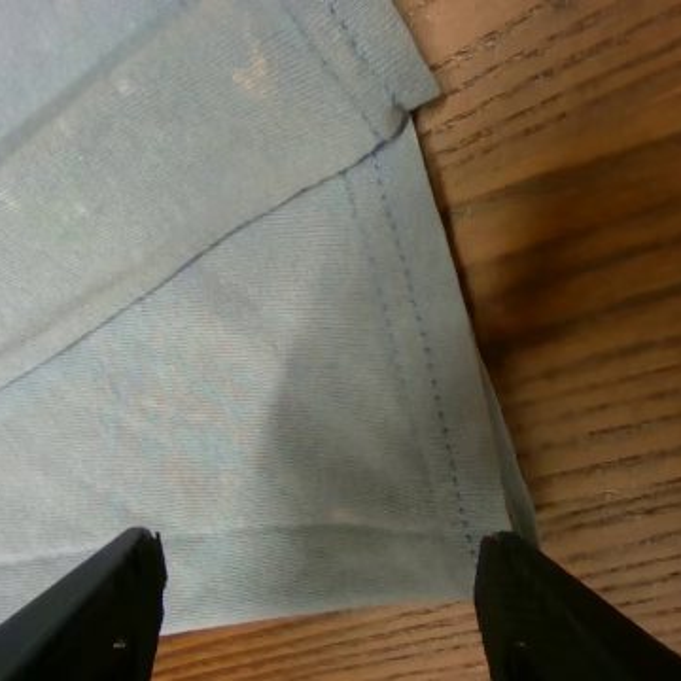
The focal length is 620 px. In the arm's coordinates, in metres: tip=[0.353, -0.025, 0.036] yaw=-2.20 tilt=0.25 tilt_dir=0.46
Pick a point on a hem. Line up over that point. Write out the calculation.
Hem: at (419, 305)
Where the gripper would land: (362, 436)
Gap right in the picture ≈ 0.011 m
Gap up in the picture ≈ 0.030 m
Picture right, in the arm's axes = (cos(yaw), sin(yaw)) = (cos(-2.20), sin(-2.20)) = (-0.589, -0.808)
Picture up, in the arm's axes = (-sin(yaw), cos(yaw)) = (0.808, -0.589)
Move = gap right × picture right + gap up × picture up = 0.011 × (-0.589, -0.808) + 0.030 × (0.808, -0.589) = (0.018, -0.027) m
Goal = tip + move = (0.353, -0.025) + (0.018, -0.027) = (0.371, -0.052) m
Distance to move = √(0.018² + (-0.027)²) = 0.032 m
Lined up already (within 0.02 m)? 0.032 ≥ 0.02, so no
